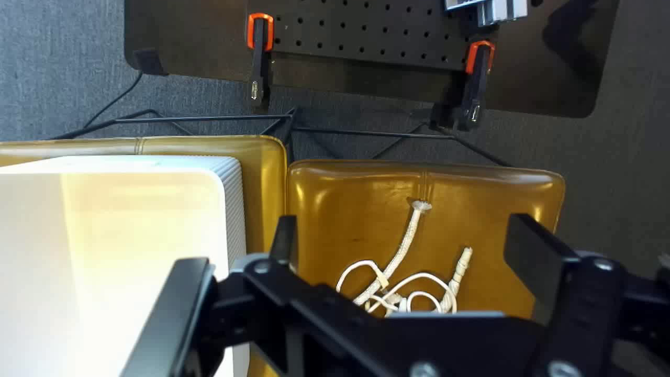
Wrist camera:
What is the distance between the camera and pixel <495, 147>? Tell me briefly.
The camera is 4.6 feet from pixel <495, 147>.
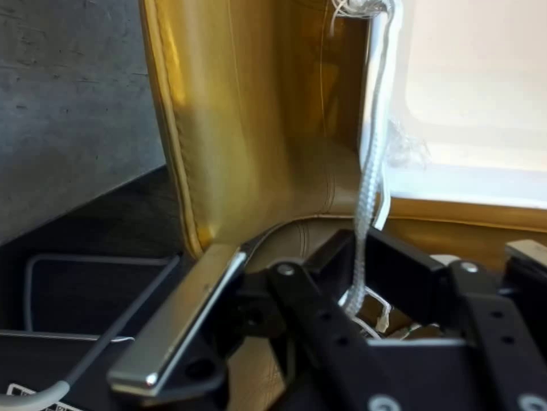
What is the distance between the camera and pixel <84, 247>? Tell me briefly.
The camera is 4.1 feet from pixel <84, 247>.
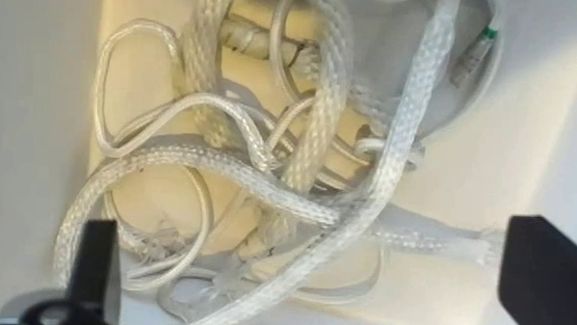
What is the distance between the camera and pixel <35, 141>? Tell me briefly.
The camera is 1.2 feet from pixel <35, 141>.
